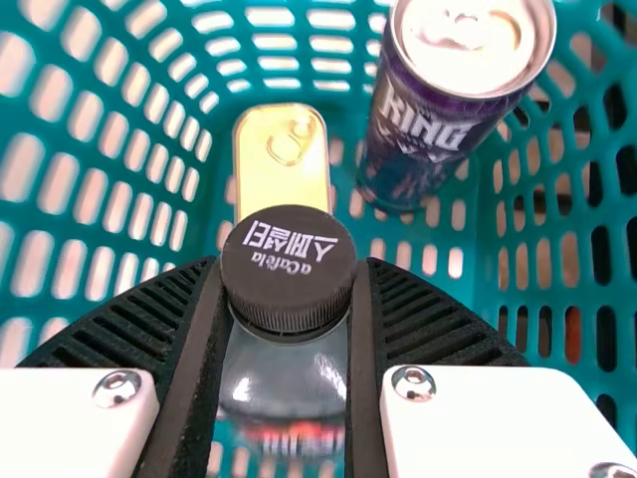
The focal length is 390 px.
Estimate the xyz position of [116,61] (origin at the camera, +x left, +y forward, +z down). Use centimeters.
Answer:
(9.4, 18.0, -8.0)

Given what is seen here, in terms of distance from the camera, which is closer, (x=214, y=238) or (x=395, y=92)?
(x=395, y=92)

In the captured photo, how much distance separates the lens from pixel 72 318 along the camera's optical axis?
170 millimetres

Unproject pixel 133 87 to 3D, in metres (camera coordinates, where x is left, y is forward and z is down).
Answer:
(0.092, 0.193, -0.073)

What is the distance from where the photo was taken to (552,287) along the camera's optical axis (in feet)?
0.617

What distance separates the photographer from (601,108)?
0.168m

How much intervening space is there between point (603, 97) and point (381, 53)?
0.107 meters

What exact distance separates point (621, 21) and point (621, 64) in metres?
0.019

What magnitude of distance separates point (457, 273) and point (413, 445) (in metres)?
0.225

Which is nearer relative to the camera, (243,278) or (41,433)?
(41,433)

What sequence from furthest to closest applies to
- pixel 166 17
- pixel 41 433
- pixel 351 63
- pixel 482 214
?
pixel 482 214
pixel 351 63
pixel 166 17
pixel 41 433

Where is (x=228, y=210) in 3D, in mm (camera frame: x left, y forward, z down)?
(64, 278, -16)

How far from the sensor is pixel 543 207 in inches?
8.13

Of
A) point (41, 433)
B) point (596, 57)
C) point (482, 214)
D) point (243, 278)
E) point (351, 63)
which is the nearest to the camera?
point (41, 433)

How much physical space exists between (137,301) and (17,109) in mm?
94

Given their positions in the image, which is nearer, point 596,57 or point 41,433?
point 41,433

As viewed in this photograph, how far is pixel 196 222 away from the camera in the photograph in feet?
0.867

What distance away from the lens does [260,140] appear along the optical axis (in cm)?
23.4

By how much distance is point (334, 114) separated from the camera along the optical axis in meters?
0.285

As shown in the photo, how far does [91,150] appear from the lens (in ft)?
0.562

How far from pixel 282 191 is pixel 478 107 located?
125mm

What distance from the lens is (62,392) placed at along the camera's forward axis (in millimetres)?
65
